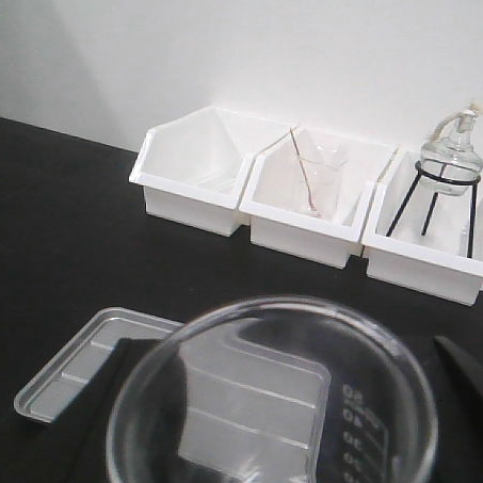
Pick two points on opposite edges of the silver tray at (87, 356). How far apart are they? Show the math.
Real size ≈ 14.5 cm
Opposite edges: (15, 409), (146, 314)
Apparent size = √((146 - 15)² + (409 - 314)²) = 162 px
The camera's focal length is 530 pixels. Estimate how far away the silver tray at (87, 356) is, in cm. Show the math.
Depth = focal length × real size / apparent size = 530 × 14.5 / 162 = 47.4 cm
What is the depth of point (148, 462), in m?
0.09
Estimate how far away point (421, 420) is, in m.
0.09
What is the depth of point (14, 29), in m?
0.94
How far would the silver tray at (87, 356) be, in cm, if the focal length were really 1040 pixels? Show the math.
Depth = focal length × real size / apparent size = 1040 × 14.5 / 162 = 93.1 cm
